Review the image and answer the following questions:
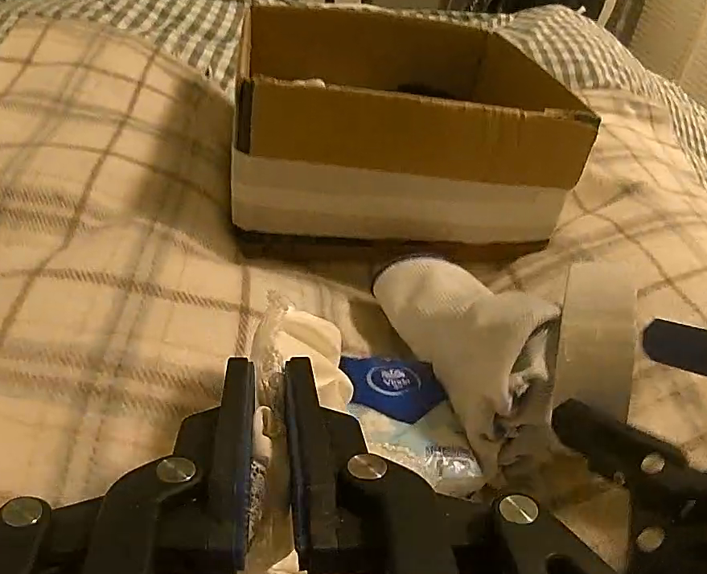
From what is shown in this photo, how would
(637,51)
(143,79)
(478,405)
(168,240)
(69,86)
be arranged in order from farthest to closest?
(637,51), (143,79), (69,86), (168,240), (478,405)

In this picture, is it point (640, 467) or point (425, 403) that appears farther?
point (425, 403)

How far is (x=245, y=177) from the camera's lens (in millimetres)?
251

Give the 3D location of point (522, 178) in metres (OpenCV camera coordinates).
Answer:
(0.103, -0.062, 0.279)

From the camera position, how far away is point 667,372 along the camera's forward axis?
0.217 m

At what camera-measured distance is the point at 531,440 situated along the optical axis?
0.580 feet

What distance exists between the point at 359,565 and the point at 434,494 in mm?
17

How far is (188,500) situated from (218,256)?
19.0 centimetres

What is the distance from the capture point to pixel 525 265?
31.0 centimetres

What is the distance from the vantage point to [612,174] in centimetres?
36.4

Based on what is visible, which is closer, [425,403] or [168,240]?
[425,403]

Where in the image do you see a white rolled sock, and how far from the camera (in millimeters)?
(458, 331), 211 millimeters

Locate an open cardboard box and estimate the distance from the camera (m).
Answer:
[410, 122], 0.241 m

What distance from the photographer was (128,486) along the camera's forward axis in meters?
0.072

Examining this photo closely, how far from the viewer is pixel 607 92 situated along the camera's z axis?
1.503 ft

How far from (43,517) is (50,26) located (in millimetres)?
394

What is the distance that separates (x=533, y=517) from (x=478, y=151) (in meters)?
0.222

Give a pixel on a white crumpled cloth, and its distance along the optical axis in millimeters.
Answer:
(306, 340), 150 millimeters

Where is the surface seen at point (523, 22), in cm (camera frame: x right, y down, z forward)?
(23.9, -33.6, 56.0)

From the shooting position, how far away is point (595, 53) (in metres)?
0.495
